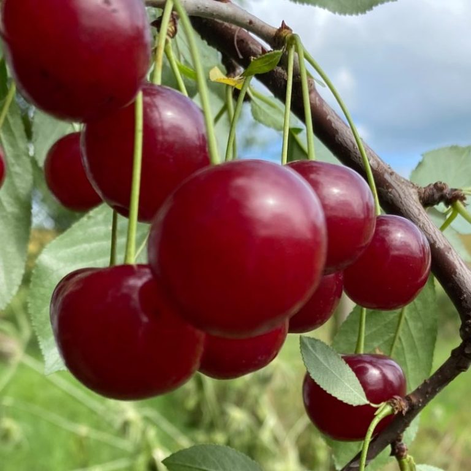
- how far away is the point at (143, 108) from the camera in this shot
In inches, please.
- 5.7in.
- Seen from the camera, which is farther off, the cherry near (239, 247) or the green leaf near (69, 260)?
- The green leaf.
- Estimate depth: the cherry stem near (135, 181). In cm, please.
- 13.8cm.
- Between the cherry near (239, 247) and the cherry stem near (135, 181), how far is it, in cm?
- 2.1cm.
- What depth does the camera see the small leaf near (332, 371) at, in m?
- 0.185m.
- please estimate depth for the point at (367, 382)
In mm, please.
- 195mm.
